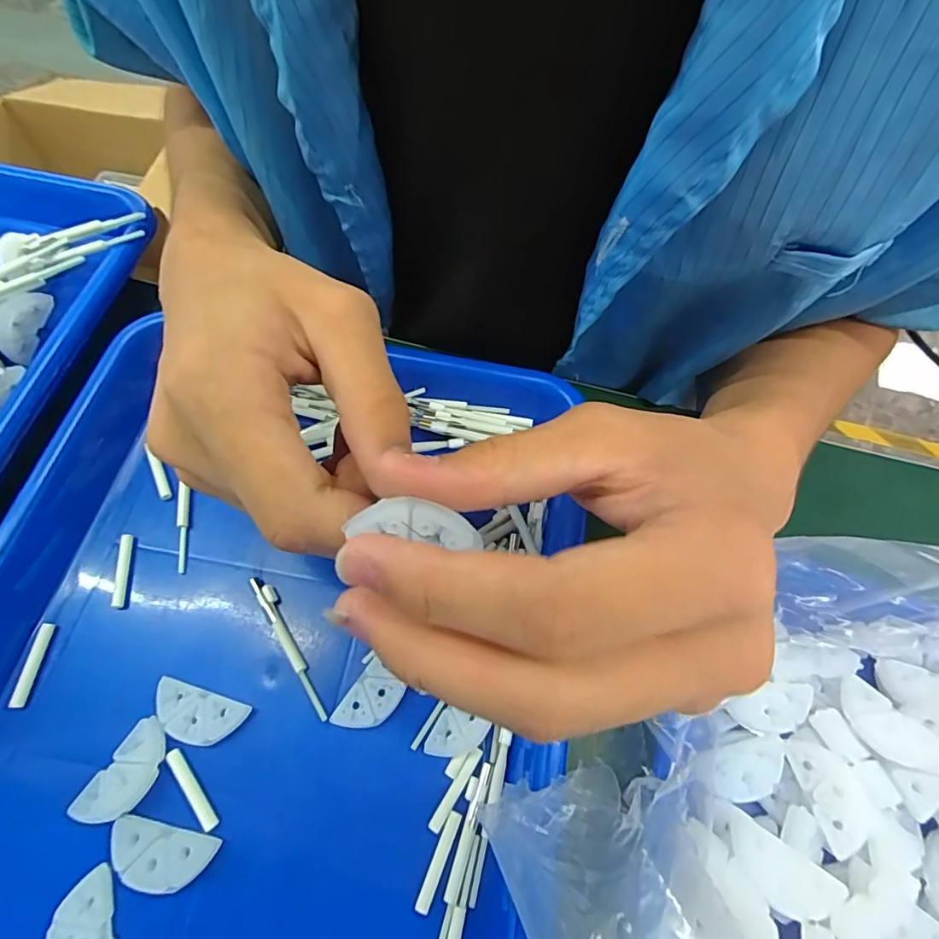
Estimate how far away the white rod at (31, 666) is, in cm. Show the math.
Opposite edges: (49, 622), (15, 709)
True size ≈ 4.0 cm
Size in the image = √((49 − 15)² + (709 − 622)²) = 93 px
Focal length ≈ 520 px
Distance from the camera = focal length × true size ÷ size in the image = 520 × 4.0 ÷ 93 = 22.4 cm
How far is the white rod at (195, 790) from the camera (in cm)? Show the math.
Opposite edges: (170, 750), (214, 829)
True size ≈ 3.6 cm
Size in the image = √((214 − 170)² + (829 − 750)²) = 90 px
Distance from the camera = focal length × true size ÷ size in the image = 520 × 3.6 ÷ 90 = 20.8 cm
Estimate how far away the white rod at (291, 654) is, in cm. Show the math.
Opposite edges: (257, 577), (326, 720)
True size ≈ 6.9 cm
Size in the image = √((326 − 257)² + (720 − 577)²) = 159 px
Distance from the camera = focal length × true size ÷ size in the image = 520 × 6.9 ÷ 159 = 22.6 cm
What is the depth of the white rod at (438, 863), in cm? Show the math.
Opposite edges: (456, 811), (419, 914)
True size ≈ 4.2 cm
Size in the image = √((456 − 419)² + (914 − 811)²) = 109 px
Distance from the camera = focal length × true size ÷ size in the image = 520 × 4.2 ÷ 109 = 20.0 cm
